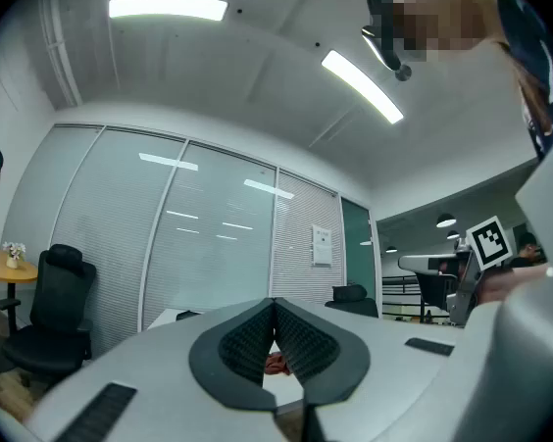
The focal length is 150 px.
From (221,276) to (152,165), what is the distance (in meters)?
1.26

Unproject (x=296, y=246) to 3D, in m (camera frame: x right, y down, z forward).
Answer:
(0.225, 0.284, 1.627)

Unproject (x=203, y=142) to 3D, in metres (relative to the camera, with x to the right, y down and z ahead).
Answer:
(-0.793, -0.869, 1.426)

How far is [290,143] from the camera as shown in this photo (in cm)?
212.6

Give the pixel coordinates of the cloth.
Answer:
(274, 365)

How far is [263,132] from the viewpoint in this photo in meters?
1.93

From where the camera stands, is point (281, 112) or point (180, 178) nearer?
point (180, 178)

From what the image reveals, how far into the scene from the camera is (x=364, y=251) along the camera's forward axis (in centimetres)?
227.6

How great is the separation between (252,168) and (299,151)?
92.4cm

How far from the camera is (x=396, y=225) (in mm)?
2688

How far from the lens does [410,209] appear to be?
2.09 meters

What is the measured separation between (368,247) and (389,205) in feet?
3.08

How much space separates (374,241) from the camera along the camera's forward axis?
246.5cm

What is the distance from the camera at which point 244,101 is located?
6.445ft

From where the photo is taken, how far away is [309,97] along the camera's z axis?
1969mm

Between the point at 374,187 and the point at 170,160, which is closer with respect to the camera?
the point at 170,160

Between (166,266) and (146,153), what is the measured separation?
3.749 feet

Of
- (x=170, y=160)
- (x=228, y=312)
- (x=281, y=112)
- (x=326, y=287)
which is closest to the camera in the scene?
(x=228, y=312)
